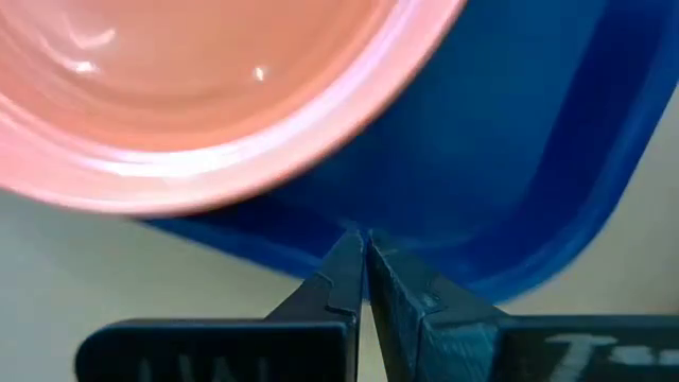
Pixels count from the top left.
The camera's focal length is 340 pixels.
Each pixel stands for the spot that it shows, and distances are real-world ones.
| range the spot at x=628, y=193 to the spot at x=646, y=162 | 1.7 centimetres. |
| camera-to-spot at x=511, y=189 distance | 16.8 centimetres. |
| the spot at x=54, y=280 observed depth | 20.5 centimetres. |
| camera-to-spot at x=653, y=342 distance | 3.6 centimetres. |
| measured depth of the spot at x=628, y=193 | 17.9 centimetres. |
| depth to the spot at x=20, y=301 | 20.8 centimetres. |
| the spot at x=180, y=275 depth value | 20.0 centimetres. |
